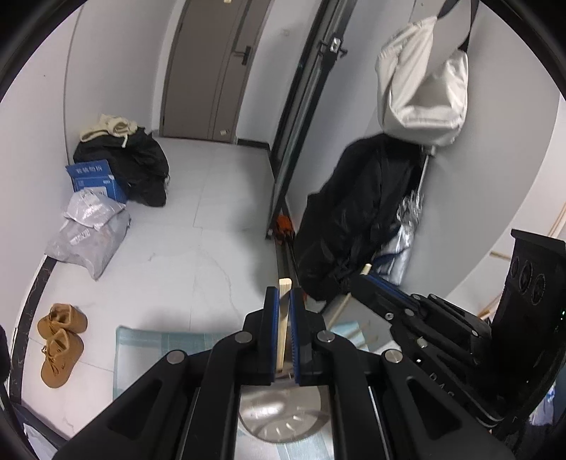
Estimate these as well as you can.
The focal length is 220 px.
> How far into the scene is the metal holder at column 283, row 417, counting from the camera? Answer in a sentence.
The camera is 6.6 inches from the metal holder at column 283, row 417.
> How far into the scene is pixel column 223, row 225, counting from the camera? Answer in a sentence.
The camera is 45.8 inches from pixel column 223, row 225.
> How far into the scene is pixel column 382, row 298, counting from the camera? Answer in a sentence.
The camera is 5.2 inches from pixel column 382, row 298.
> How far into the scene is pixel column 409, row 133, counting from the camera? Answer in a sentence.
The camera is 11.6 inches from pixel column 409, row 133.
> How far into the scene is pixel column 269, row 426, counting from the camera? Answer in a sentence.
The camera is 6.2 inches from pixel column 269, row 426.
